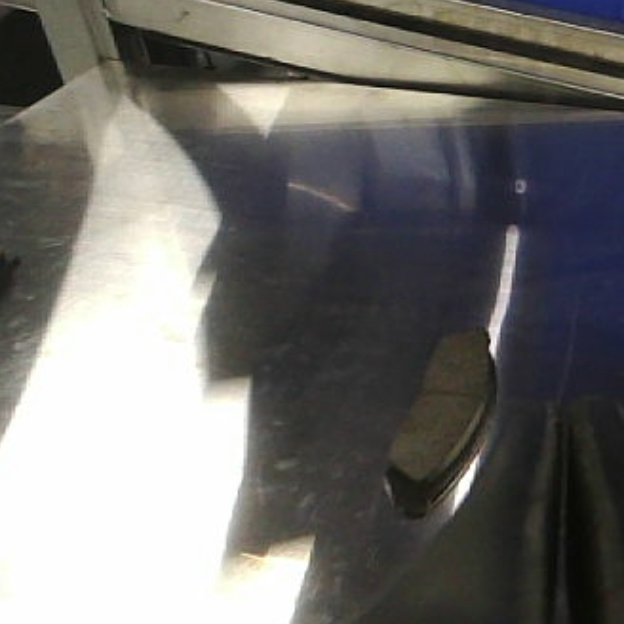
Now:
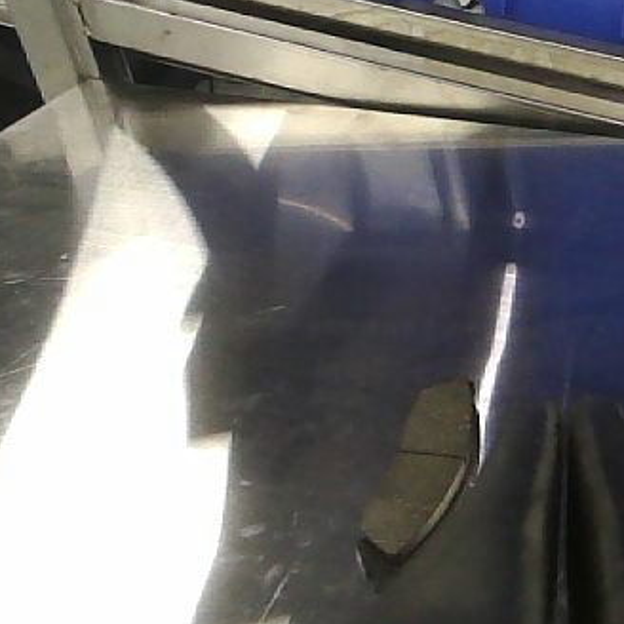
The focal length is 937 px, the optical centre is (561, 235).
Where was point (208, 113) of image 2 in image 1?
[222, 91]
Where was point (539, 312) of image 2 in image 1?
[548, 271]
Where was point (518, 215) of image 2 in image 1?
[519, 182]
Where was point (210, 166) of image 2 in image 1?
[225, 140]
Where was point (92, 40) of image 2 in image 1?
[111, 22]
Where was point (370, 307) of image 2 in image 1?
[387, 266]
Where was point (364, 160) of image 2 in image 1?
[374, 133]
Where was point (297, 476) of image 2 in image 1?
[325, 416]
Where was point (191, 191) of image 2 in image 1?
[212, 162]
